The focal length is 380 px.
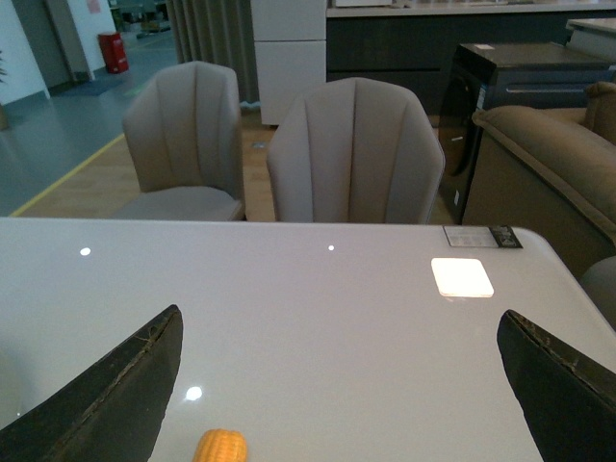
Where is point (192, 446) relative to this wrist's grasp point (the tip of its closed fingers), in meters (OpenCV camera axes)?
(-0.133, 0.207, 0.313)

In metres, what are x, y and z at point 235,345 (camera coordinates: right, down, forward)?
(-0.104, 0.156, 0.546)

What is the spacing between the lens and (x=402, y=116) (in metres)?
0.988

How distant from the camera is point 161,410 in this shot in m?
0.088

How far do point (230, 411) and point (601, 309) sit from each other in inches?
23.34

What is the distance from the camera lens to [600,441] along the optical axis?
0.228 feet

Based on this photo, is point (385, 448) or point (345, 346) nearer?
point (385, 448)

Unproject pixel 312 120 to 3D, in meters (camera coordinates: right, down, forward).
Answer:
(0.011, -0.303, 1.009)

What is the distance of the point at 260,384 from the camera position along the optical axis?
0.489m

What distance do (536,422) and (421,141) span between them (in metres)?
0.956

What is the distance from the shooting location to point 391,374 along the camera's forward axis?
502 mm

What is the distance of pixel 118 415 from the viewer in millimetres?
72

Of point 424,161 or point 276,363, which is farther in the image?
point 424,161

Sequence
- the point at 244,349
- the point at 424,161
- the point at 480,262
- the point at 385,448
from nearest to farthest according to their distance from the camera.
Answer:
the point at 385,448 → the point at 244,349 → the point at 480,262 → the point at 424,161

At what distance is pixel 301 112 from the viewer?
1004 mm

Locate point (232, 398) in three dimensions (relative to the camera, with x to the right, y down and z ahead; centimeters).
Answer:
(-9.3, 20.1, 47.0)

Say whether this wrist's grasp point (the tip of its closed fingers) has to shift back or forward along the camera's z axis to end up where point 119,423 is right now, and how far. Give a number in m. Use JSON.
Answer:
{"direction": "back", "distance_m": 0.028}

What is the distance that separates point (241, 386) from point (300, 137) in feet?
2.270

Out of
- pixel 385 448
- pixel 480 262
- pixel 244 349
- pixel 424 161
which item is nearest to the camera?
pixel 385 448

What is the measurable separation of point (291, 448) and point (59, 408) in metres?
0.407

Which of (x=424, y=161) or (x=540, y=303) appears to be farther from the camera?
(x=424, y=161)

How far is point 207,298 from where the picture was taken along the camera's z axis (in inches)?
24.87

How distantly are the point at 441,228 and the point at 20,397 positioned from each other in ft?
2.502

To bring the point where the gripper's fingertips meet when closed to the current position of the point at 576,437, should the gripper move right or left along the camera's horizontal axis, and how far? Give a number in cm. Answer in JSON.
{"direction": "right", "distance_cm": 4.5}

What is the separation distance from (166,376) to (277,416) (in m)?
0.404

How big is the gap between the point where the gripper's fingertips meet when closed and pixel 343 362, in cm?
44.6

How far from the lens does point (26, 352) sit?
0.533 meters
